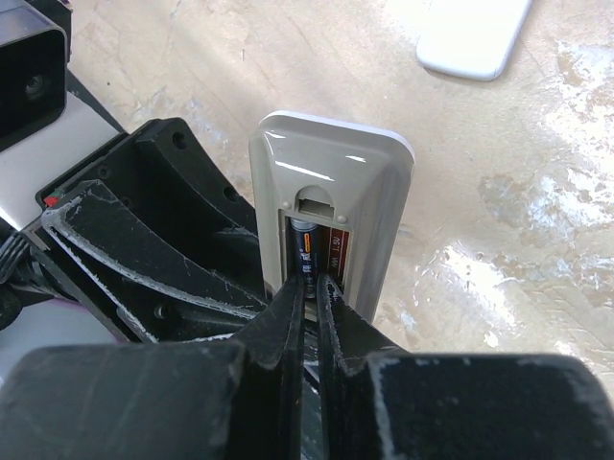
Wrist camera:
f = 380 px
1. Camera distance of the flat white rounded battery cover at (475, 34), in mm?
220 mm
2. i need the depth for the spot at (431, 387)
Measure in mm.
31 mm
3. How far is the flat white rounded battery cover at (475, 34) located from the dark grey cylindrical battery at (303, 247), in mm?
184 mm
4. Which has the lower depth value, the spot at (383, 264) or the spot at (441, 212)?
the spot at (383, 264)
5. What depth would a depth sensor at the camera report for the dark grey cylindrical battery at (303, 247), in mm?
124 mm
6. Say how far the spot at (567, 128) is from the spot at (143, 159). Measure in mm.
230 mm
7. Work out which of the spot at (560, 279) and the spot at (143, 159) is closer to the camera.
the spot at (143, 159)
